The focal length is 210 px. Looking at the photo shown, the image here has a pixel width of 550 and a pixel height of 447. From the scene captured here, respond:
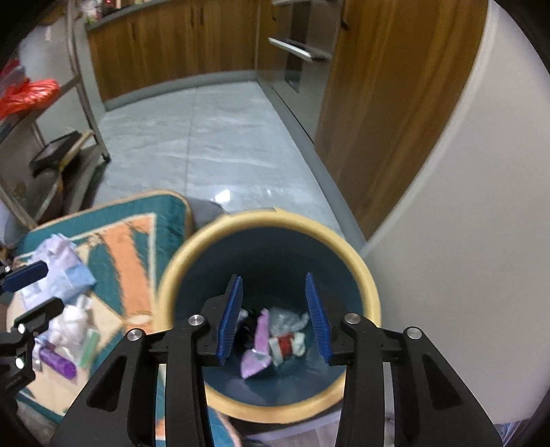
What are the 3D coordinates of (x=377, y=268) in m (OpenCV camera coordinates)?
(0.145, 0.057, 0.273)

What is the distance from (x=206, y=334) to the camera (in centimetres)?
7.0

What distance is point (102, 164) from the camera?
27.66 inches

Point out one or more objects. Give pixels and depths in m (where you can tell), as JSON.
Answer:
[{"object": "pale wall", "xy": [463, 206]}, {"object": "pink wrapper", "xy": [258, 347], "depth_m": 0.334}, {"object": "metal rack", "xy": [84, 100]}, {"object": "patterned rug", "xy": [130, 240], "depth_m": 0.270}]

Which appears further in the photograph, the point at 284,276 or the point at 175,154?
the point at 175,154

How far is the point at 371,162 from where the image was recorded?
1.304 feet

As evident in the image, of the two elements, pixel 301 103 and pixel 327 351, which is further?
pixel 301 103

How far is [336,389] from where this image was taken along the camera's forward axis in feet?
0.546

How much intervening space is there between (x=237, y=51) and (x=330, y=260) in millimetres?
1521

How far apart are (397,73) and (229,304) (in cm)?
41.0

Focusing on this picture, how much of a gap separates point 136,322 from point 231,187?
1.716 ft

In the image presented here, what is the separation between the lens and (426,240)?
18.1 cm

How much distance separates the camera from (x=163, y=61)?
953 millimetres

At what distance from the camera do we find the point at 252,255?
0.322 m

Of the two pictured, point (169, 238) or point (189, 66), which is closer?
point (169, 238)

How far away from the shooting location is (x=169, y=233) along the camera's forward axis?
0.295m

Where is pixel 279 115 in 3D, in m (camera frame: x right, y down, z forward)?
(0.022, -0.560, 0.955)

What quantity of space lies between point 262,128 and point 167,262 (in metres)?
0.808
